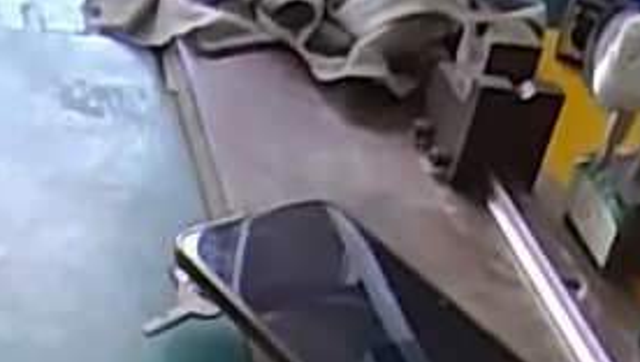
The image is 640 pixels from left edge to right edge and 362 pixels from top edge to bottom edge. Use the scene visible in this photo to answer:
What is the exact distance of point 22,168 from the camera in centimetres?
57.0

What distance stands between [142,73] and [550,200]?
220mm

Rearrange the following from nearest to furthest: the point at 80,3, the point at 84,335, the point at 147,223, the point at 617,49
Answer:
1. the point at 617,49
2. the point at 84,335
3. the point at 147,223
4. the point at 80,3

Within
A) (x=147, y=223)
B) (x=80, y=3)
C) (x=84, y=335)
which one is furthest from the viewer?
(x=80, y=3)

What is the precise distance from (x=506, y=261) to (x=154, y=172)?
15.9 cm

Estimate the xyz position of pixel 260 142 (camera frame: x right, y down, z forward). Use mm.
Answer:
(-27, -17, 608)

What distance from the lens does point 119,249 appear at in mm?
537

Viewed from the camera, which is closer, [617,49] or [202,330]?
[617,49]

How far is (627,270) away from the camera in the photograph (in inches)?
21.37

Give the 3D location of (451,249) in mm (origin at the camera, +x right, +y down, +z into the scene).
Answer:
(54, 28, 557)

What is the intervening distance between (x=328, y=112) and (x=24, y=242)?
164 millimetres

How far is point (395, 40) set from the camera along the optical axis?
0.652m

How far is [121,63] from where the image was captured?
68.2cm

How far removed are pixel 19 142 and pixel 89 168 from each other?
32 mm

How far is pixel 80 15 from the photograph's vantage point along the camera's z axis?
71.3 cm

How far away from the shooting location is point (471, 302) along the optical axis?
52.3cm

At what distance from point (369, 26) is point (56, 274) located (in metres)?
0.215

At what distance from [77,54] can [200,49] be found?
0.231 feet

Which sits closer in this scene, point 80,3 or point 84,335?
point 84,335

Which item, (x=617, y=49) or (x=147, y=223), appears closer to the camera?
(x=617, y=49)

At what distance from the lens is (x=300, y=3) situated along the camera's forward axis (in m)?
0.680

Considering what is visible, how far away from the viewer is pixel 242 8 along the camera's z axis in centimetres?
69.0

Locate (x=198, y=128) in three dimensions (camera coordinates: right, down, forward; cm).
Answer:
(-5.5, -2.4, 61.1)
